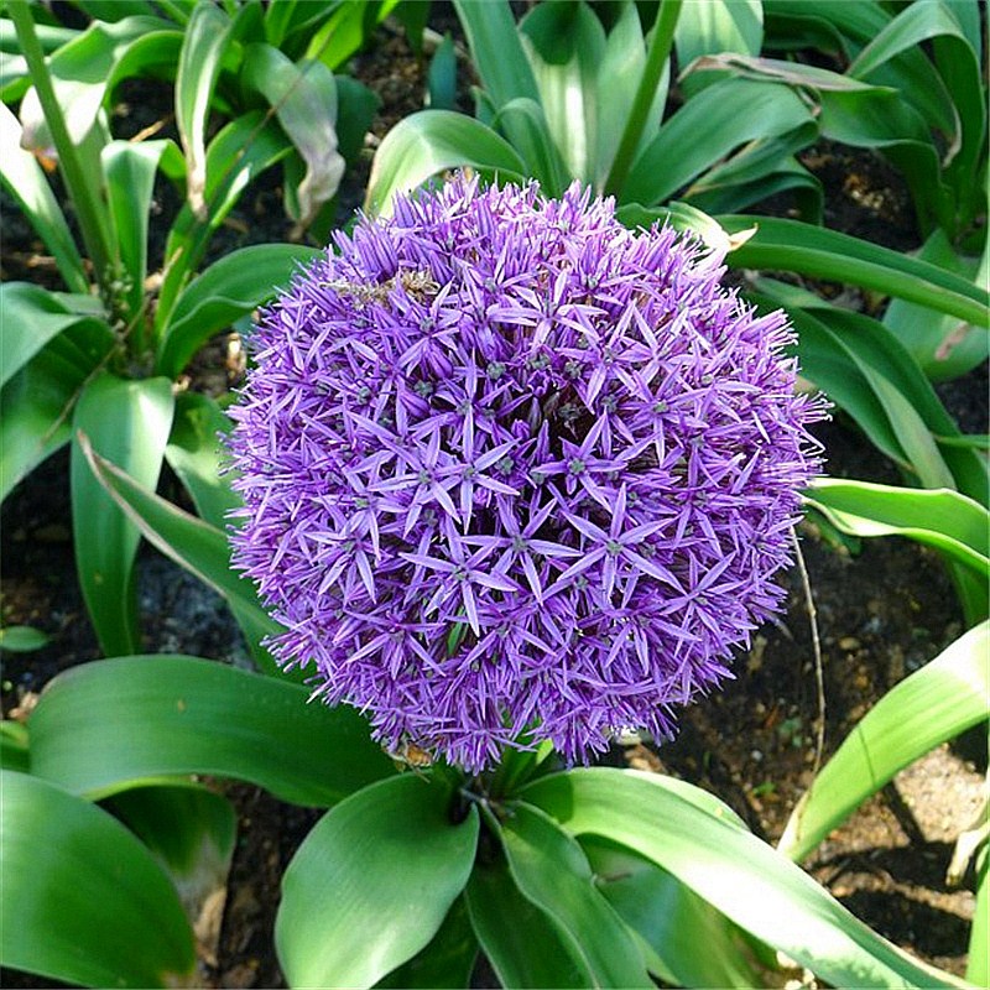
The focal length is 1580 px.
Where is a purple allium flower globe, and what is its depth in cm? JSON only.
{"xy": [517, 474], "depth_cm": 42.2}
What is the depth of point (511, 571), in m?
0.423
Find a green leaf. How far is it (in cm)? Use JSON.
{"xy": [197, 730], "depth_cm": 52.3}
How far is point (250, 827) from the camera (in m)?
0.646
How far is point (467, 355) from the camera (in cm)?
42.7
